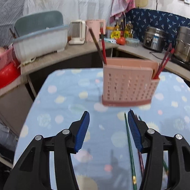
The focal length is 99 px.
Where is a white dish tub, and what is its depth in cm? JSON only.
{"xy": [40, 42], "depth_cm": 45.0}
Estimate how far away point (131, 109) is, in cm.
32.7
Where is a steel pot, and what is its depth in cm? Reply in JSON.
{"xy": [188, 45], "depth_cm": 57.0}
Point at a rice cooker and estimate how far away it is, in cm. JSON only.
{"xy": [154, 39], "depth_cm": 85.0}
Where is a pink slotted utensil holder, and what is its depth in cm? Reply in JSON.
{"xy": [127, 85], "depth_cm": 28.5}
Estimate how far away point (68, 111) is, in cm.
30.0
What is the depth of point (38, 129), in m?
0.225
